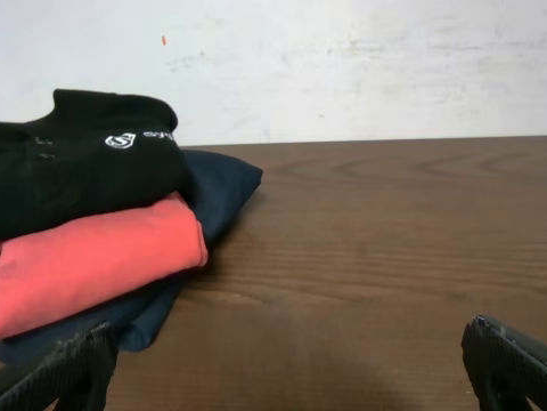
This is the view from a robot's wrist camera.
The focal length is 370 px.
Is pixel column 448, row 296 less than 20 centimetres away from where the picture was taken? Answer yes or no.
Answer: No.
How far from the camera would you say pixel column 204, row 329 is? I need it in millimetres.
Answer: 305
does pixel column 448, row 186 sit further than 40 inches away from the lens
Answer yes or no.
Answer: No.
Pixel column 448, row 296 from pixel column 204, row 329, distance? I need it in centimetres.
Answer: 20.9
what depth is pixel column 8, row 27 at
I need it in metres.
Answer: 0.574
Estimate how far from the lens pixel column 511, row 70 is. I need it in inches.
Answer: 20.4
